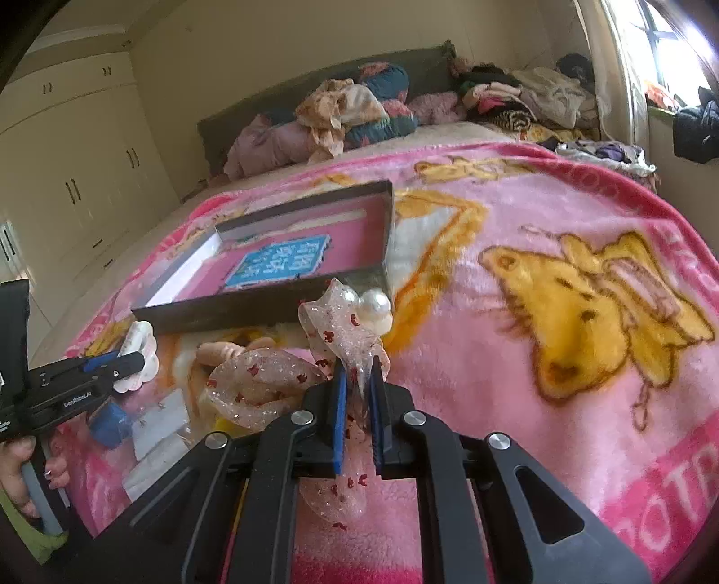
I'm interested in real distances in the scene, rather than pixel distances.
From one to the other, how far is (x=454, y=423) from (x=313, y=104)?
4.290 feet

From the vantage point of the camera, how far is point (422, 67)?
54.67 inches

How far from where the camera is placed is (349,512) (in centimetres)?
8.9

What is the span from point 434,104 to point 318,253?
1.541 meters

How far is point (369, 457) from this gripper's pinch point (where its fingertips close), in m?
0.042

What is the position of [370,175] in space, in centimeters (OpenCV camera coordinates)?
(2.8, -25.3, 54.4)

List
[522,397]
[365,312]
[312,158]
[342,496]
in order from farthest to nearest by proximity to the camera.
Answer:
[312,158] → [365,312] → [522,397] → [342,496]

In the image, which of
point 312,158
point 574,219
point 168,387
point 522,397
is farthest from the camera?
point 312,158

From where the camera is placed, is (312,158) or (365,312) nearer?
(365,312)

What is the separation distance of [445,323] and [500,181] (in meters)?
0.314

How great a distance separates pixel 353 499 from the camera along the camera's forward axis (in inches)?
3.64

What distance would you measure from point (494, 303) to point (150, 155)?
10.745 ft

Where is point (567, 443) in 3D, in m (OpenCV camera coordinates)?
(0.096, 0.067, 0.084)

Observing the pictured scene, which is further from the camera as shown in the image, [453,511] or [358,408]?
[358,408]

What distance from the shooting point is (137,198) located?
192.5cm

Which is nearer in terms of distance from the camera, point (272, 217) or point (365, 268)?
point (365, 268)

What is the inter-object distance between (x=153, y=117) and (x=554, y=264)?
11.235 ft

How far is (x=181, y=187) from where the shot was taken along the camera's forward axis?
2.372 metres

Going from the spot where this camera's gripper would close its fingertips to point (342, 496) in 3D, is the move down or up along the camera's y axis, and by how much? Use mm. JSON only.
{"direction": "down", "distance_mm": 46}

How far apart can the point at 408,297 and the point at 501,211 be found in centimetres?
17.3

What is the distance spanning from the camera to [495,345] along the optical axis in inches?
5.53

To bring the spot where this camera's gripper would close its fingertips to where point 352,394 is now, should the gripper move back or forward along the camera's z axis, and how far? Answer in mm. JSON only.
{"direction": "back", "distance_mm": 19}

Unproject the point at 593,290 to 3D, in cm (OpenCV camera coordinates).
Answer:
(17.8, -0.4, 15.0)

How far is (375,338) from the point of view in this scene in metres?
0.130

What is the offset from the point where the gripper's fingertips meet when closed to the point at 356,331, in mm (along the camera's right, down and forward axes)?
(-2, -20, 0)

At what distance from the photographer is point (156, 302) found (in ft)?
0.946

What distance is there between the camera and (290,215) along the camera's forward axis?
1.301ft
